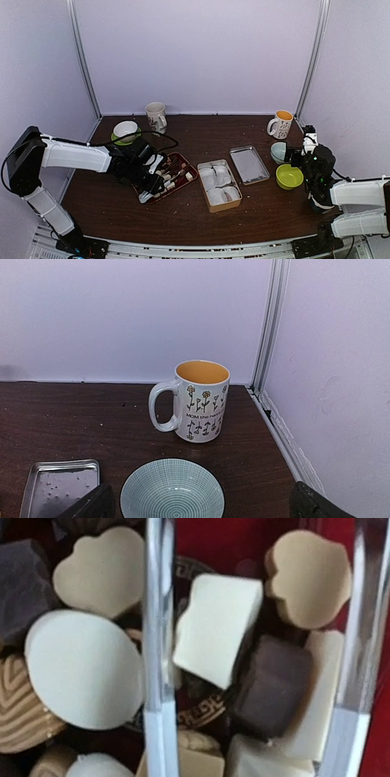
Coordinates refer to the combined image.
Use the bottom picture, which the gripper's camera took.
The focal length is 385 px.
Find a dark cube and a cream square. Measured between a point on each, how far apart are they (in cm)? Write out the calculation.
Dark cube: at (270, 687), depth ≈ 9.6 cm
Cream square: at (215, 627), depth ≈ 9.3 cm
Gap in the image plane ≈ 2.0 cm
Depth gap = 9.6 - 9.3 = 0.3 cm
Total distance = √(gap in the image plane² + depth gap²) = √(2.0² + 0.3²) = 2.0 cm
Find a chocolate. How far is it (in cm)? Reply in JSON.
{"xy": [83, 667], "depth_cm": 8.9}
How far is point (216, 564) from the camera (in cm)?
11.7
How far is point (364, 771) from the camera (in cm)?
11.7
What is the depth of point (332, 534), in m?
0.122
